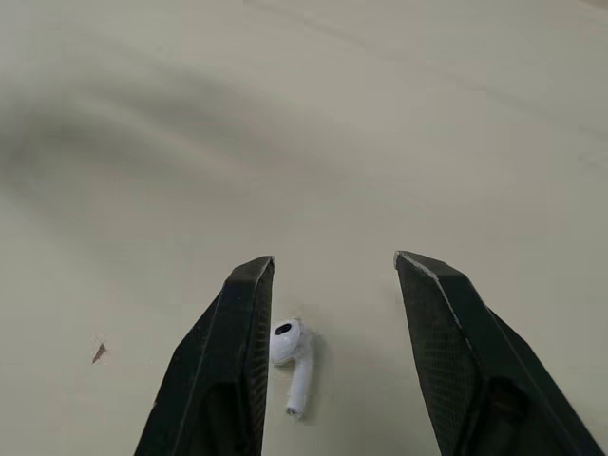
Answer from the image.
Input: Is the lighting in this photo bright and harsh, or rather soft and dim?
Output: The lighting is rather soft and dim, with blurry shadows on the surface.
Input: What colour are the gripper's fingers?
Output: The gripper's fingers are black.
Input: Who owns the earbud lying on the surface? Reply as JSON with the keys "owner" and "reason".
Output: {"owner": null, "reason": "The photo can't show who owns the earbud."}
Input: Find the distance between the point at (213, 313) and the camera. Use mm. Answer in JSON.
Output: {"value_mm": 70}
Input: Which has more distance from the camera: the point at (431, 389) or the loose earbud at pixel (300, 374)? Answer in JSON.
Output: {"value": "loose earbud at pixel (300, 374)"}
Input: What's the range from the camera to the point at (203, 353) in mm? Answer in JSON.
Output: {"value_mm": 63}
